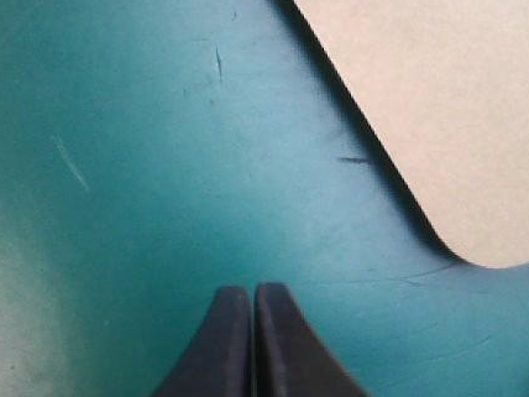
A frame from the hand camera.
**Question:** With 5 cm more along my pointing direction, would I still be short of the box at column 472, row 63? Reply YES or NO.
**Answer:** YES

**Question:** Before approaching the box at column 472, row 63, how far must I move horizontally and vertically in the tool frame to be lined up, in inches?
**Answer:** right: 2.7 in, up: 1.4 in

